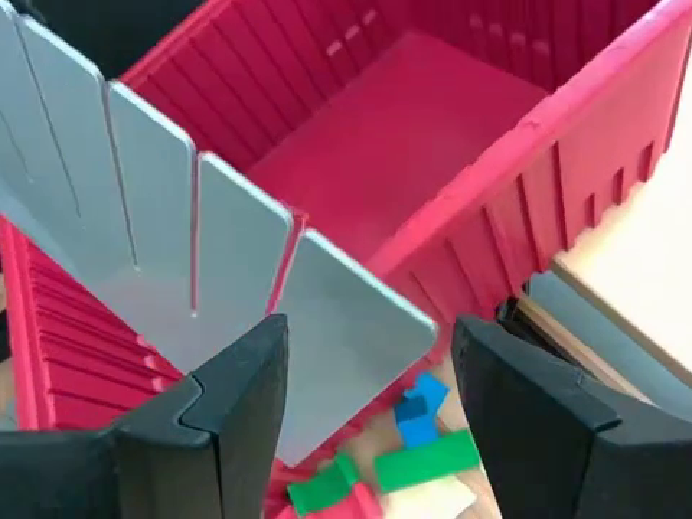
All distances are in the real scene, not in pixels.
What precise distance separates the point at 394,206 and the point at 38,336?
0.374 m

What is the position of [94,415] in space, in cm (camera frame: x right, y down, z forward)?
(-19.4, 12.1, 35.2)

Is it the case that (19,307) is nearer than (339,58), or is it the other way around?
(19,307)

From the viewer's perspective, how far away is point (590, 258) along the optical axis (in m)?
0.427

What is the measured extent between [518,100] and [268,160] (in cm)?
33.5

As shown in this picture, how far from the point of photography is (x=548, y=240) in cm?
39.5

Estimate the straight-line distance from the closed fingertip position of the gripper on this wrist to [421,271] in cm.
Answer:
20.4

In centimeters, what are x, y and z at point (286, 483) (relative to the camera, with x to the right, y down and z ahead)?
(-5.4, 20.1, 41.4)

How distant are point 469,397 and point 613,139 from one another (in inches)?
12.38

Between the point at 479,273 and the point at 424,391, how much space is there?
13.5 cm

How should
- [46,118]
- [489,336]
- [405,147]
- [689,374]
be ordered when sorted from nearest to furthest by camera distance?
[489,336]
[46,118]
[689,374]
[405,147]

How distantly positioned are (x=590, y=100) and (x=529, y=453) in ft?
0.827

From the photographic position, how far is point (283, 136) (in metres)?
0.662

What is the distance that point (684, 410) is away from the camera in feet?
1.213

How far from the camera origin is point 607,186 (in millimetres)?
390

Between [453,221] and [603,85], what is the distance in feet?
0.371

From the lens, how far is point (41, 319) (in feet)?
1.277

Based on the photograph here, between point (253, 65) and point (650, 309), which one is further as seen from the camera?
point (253, 65)

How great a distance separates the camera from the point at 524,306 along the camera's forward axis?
1.455 feet

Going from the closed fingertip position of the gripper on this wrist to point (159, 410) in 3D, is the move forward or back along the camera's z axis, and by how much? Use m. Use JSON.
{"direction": "back", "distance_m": 0.047}

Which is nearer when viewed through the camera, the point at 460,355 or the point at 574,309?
the point at 460,355

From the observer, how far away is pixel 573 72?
46.9 centimetres

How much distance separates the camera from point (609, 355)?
0.406 m

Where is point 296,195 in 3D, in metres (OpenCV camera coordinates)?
(-0.066, -0.084, 0.613)

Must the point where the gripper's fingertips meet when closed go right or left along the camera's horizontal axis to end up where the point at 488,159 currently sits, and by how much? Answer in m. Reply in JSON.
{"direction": "right", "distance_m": 0.074}

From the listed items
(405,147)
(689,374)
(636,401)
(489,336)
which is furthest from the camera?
(405,147)

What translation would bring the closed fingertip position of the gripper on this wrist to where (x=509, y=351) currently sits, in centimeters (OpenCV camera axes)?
(2.1, -0.2, -2.5)
